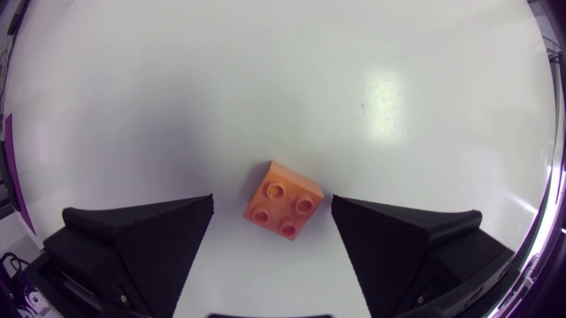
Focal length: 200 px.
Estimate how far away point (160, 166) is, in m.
0.119
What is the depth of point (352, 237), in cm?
8.1
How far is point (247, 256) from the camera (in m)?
0.128
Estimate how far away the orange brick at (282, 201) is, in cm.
10.0
